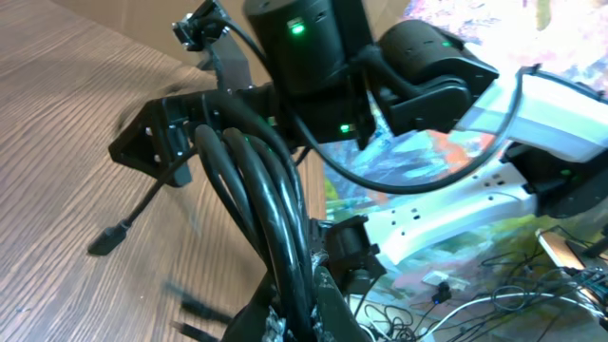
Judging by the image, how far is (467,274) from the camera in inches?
58.84

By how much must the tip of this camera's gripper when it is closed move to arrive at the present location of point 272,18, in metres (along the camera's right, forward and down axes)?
(-0.018, 0.083, -0.122)

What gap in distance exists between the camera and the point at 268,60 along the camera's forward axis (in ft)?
0.674

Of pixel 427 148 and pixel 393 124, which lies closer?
pixel 393 124

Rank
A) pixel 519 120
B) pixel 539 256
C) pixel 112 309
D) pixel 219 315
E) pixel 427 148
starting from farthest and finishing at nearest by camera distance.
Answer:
pixel 539 256 > pixel 427 148 > pixel 219 315 > pixel 112 309 > pixel 519 120

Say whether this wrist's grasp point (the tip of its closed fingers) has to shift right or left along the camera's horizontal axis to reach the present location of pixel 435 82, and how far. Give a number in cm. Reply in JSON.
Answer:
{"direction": "right", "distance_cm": 9.0}

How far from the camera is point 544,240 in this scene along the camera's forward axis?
3.888ft

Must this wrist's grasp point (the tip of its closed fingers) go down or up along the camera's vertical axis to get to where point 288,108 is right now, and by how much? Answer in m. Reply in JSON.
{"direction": "up", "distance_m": 0.080}

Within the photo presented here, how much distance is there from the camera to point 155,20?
75.1cm

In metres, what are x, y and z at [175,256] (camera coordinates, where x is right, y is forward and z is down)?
(-0.189, 0.447, 0.124)

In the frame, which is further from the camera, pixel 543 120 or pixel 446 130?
pixel 543 120

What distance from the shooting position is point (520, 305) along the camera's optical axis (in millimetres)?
1113

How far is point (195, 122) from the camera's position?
0.773ft

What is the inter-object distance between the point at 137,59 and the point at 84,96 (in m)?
0.202

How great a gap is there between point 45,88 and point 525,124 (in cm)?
71.8

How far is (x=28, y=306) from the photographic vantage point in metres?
0.333

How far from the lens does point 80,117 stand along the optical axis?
1.755 feet

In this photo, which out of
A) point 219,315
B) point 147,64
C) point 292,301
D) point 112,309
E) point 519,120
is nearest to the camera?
point 292,301

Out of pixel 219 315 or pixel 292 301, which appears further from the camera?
pixel 219 315

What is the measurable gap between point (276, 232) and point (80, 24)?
90.6 cm

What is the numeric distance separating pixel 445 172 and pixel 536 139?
2.736 feet

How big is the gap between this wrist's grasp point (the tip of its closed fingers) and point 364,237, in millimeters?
327

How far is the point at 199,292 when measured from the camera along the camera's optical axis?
43.0 centimetres

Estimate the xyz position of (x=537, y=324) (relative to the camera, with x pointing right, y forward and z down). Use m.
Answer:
(0.894, 1.177, 0.589)

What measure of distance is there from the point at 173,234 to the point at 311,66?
1.241 feet

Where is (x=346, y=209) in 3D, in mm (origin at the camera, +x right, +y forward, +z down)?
(157, 1186, 145)
